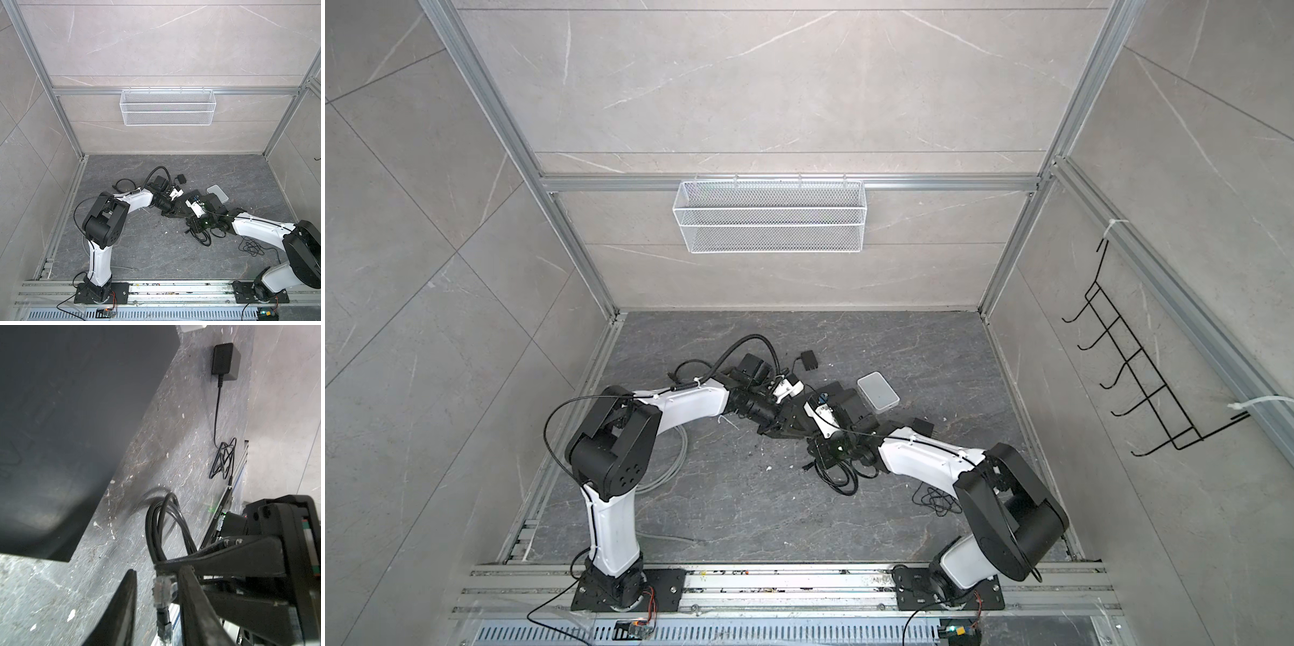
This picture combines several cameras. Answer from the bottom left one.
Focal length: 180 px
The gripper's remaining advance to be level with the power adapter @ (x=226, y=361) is 22 centimeters.
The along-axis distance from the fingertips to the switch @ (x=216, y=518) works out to 27 centimeters.
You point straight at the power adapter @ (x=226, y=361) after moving 10 centimeters to the right and 11 centimeters up.
